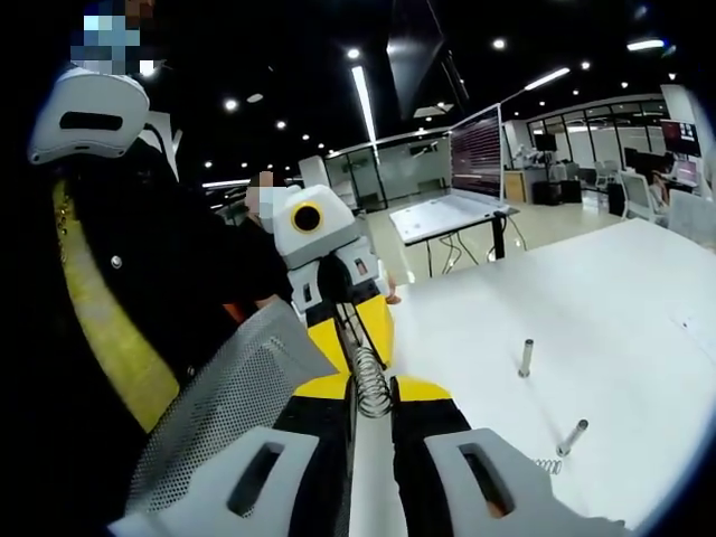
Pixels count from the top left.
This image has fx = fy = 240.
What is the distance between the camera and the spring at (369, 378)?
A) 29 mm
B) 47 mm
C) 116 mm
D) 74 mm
C
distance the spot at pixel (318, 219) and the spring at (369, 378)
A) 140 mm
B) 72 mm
A
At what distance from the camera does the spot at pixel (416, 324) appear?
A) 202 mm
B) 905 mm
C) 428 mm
C
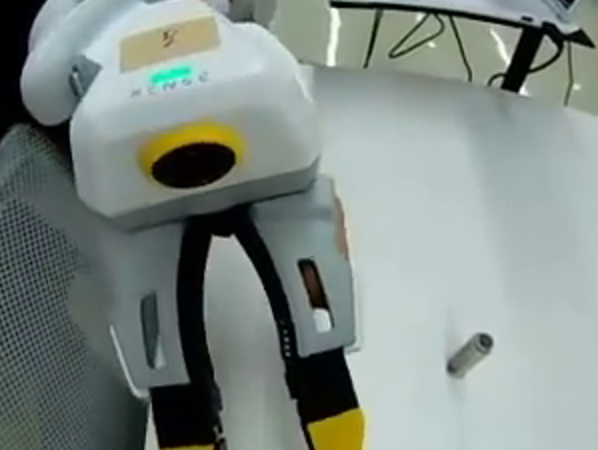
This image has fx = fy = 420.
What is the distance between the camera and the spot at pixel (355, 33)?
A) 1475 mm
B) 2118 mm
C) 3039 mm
B
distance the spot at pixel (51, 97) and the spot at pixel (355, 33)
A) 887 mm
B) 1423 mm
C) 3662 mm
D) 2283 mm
D
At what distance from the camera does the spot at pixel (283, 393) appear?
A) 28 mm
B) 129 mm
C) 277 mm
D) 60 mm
C
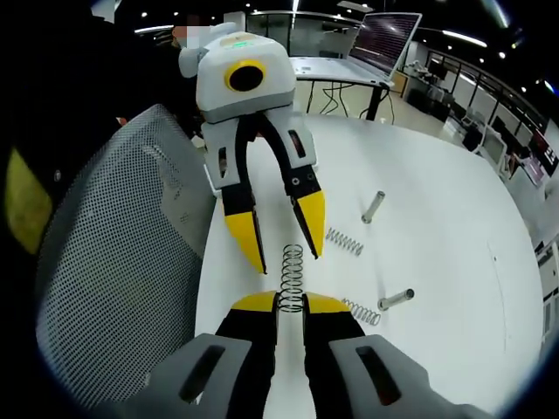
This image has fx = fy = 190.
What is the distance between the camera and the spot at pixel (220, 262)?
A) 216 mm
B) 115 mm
A
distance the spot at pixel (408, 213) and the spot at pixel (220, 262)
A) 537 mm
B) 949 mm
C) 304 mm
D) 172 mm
C
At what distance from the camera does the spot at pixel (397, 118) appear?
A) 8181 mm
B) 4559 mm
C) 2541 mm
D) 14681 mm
C
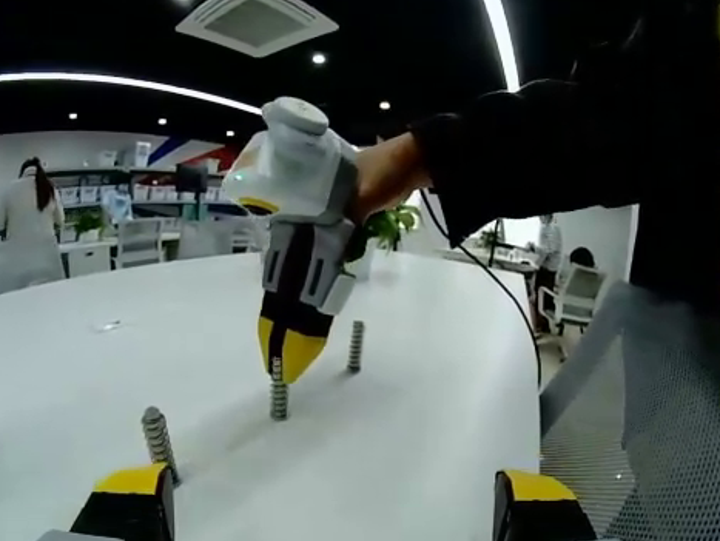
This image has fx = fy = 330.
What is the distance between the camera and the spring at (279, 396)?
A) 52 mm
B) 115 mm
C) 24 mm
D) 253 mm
D
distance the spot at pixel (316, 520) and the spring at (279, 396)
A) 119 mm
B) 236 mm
A
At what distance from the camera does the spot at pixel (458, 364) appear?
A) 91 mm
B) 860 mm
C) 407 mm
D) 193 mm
C
